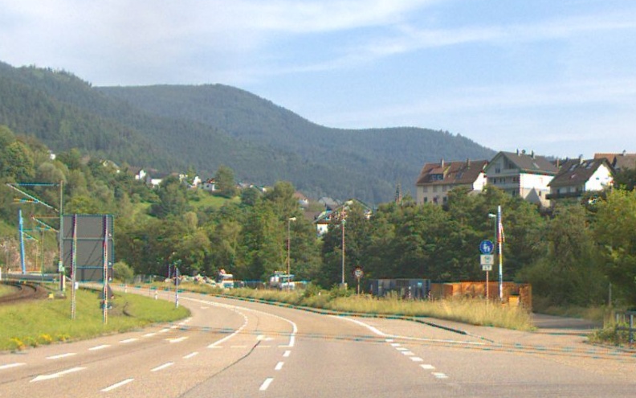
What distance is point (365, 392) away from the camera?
1985 centimetres

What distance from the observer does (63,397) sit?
19231mm

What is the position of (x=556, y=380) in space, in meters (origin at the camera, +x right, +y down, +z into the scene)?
(4.27, 3.08, 22.82)

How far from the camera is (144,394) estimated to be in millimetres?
19729

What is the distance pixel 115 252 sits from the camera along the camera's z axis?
59.0m

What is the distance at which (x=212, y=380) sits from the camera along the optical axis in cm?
2277

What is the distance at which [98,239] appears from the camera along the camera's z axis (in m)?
59.1

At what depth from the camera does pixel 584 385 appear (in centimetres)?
2166

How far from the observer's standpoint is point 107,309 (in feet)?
193

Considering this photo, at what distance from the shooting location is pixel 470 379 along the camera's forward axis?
2307cm
